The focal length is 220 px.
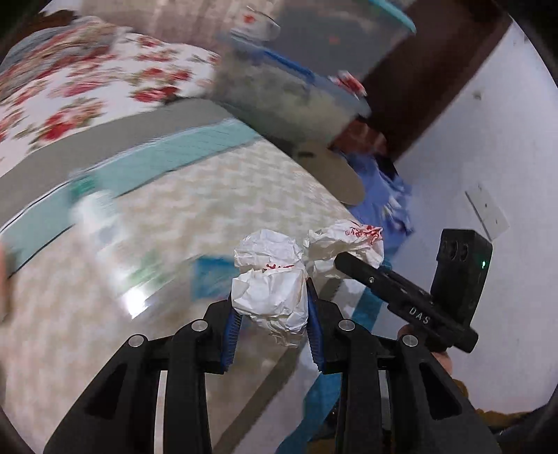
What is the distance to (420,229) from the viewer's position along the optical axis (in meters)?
0.791

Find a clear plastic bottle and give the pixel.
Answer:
[105,238]

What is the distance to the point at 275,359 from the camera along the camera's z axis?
20.1cm

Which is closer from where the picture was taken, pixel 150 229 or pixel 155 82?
pixel 150 229

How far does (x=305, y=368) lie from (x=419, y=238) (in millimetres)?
836

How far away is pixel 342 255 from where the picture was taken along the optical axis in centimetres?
18.0

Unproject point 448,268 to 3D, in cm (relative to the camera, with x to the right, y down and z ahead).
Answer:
(18.2, 3.6, 16.6)

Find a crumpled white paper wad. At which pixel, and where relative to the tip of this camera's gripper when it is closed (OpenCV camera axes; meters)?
[270,293], offset (-0.001, -0.010, -0.042)

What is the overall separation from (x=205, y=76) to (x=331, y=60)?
0.575m

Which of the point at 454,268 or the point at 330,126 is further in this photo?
the point at 330,126

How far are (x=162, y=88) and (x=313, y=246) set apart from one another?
2.399 feet

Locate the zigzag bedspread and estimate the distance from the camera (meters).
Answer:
[244,182], 0.336 meters

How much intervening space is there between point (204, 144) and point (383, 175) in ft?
2.883

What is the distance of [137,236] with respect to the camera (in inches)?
8.21

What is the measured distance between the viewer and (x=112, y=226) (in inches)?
5.78

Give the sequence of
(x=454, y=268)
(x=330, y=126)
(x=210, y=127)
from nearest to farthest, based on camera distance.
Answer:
(x=454, y=268) < (x=210, y=127) < (x=330, y=126)

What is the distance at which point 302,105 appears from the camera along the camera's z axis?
1.566ft

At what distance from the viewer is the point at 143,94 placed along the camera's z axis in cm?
47.4

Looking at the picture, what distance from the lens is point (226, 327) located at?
0.079m

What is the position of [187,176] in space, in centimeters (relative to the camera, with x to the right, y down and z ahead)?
(-12.8, -8.6, 29.2)
